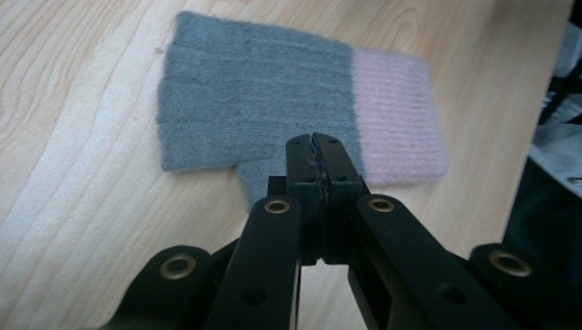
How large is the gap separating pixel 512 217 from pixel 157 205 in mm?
235

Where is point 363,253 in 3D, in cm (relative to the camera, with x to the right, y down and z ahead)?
(1.8, 2.3, 7.6)

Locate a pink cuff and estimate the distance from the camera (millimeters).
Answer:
(394,114), 173 millimeters

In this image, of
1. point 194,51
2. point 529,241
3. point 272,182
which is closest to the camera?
point 272,182

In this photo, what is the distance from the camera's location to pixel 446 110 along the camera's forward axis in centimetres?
19.9

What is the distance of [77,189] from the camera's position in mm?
141

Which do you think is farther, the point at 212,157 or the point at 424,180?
the point at 424,180

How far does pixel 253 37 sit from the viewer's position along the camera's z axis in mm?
169

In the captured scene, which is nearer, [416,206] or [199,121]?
[199,121]

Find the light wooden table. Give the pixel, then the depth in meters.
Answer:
(76, 158), 0.144 meters

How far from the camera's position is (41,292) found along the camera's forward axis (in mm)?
130

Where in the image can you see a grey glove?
(275, 103)

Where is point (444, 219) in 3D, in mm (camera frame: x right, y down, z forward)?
(93, 33, 181)

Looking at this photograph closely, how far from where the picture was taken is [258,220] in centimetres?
7.1

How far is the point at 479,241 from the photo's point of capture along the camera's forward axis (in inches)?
7.21

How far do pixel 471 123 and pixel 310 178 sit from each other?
0.550ft

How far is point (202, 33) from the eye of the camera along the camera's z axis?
165 millimetres

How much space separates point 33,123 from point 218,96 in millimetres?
89

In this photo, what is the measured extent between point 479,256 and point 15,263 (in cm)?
17.6

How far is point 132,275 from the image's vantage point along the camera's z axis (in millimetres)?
139
